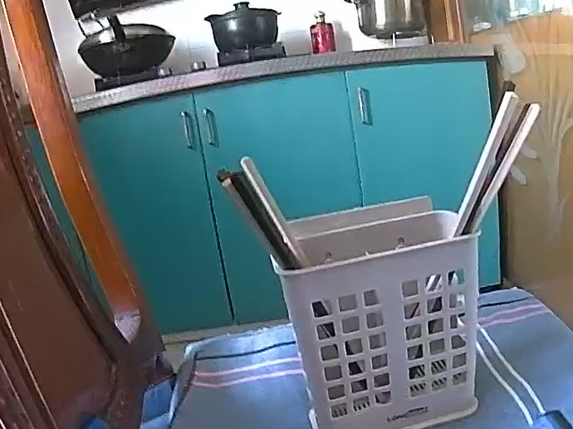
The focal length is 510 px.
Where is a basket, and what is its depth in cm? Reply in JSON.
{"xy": [383, 309], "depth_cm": 34.6}
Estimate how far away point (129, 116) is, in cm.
130.4
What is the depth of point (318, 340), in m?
0.347
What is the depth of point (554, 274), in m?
1.221
